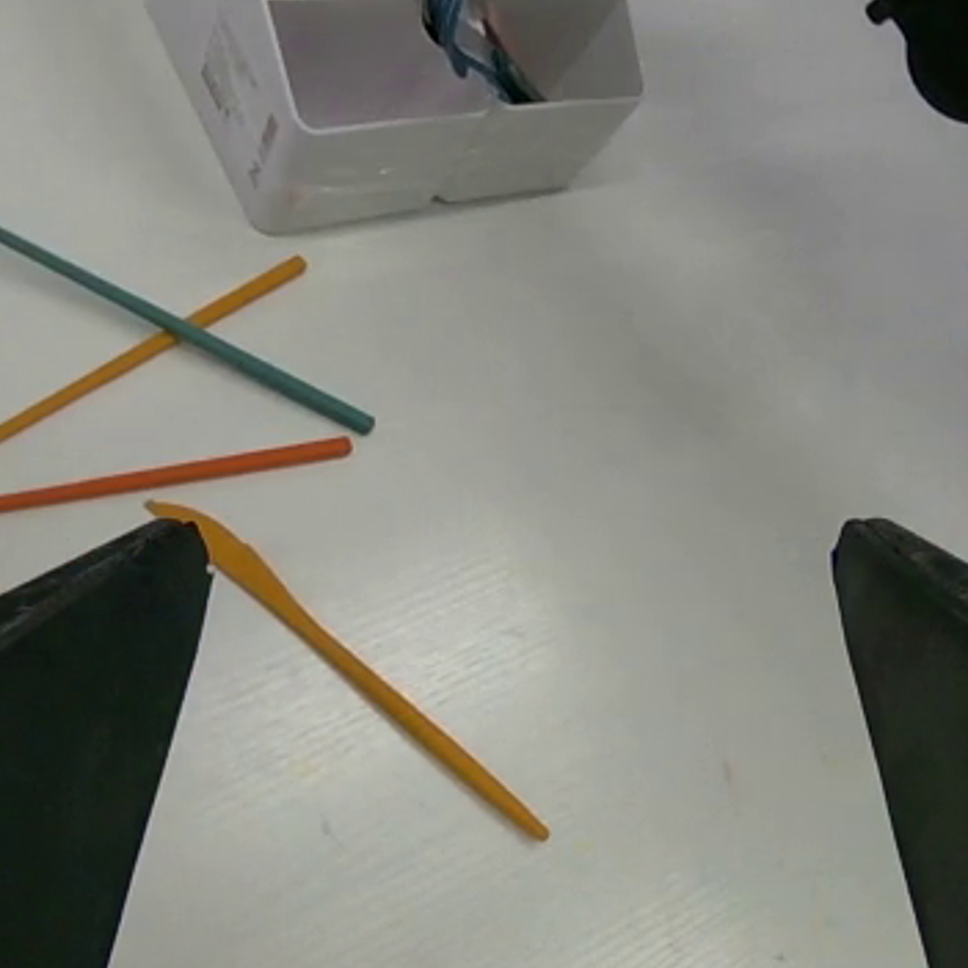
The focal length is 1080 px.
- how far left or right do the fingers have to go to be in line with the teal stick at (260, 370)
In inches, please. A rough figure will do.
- 4 in to the left.
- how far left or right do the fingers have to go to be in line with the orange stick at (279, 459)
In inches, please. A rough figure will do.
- 4 in to the left.
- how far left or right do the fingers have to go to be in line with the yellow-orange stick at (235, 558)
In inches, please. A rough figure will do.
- 4 in to the left.
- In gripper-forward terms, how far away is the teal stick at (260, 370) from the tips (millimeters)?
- 200 mm.
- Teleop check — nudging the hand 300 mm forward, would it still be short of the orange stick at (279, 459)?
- No.
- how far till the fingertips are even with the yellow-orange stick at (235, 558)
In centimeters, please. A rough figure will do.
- 13 cm.
